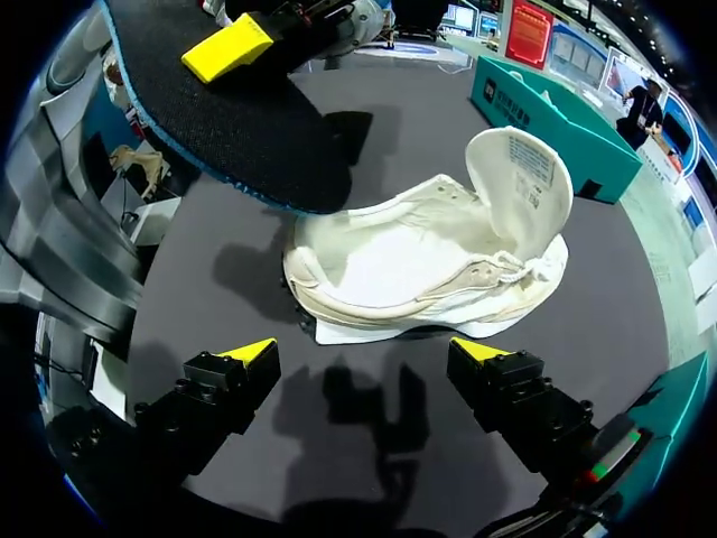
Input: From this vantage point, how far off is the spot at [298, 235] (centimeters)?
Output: 13.7 cm
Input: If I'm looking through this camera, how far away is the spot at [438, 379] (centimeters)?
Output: 19.1 cm
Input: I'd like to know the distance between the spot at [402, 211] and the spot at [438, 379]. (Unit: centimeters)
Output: 15.4 cm
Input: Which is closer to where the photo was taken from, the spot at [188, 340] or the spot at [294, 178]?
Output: The spot at [294, 178]
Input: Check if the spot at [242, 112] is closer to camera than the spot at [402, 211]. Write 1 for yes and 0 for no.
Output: 1
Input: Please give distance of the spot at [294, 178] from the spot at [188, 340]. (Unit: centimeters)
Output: 24.6 cm
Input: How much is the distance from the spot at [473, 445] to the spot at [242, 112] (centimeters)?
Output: 29.6 cm
